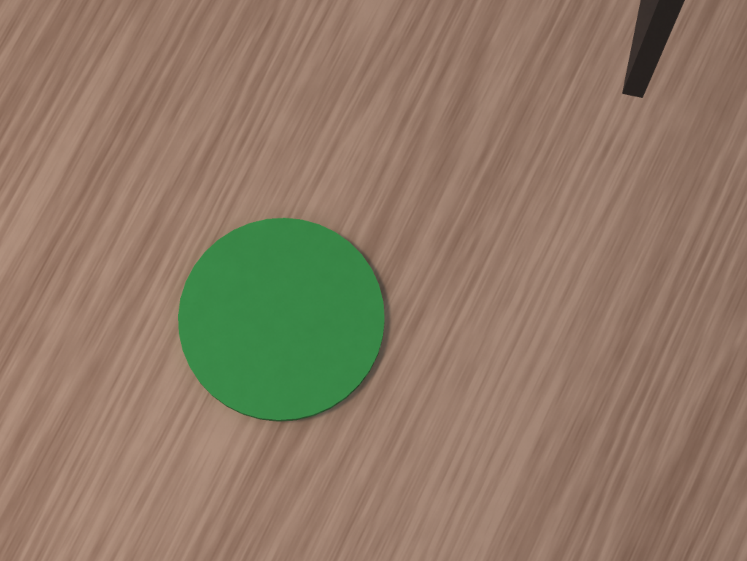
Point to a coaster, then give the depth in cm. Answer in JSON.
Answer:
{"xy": [281, 319], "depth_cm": 72.0}

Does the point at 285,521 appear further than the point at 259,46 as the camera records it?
No

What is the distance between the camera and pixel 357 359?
2.350 ft

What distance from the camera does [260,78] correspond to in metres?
0.750

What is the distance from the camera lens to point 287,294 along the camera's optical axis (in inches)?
28.46

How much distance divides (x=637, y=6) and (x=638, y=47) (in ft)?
0.502

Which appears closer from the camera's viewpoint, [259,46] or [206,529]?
[206,529]

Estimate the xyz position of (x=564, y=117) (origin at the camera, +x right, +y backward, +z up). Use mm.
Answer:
(84, -745, 71)

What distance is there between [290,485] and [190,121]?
166mm

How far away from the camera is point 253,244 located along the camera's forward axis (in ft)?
2.390

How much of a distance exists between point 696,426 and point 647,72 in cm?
16.8

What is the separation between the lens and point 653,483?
0.707 metres

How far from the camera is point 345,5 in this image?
75.8 centimetres

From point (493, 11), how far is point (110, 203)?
18.9cm

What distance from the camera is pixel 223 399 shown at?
2.338 ft

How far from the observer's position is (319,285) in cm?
72.4

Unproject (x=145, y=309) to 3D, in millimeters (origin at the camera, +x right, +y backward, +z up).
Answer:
(-97, -726, -12)
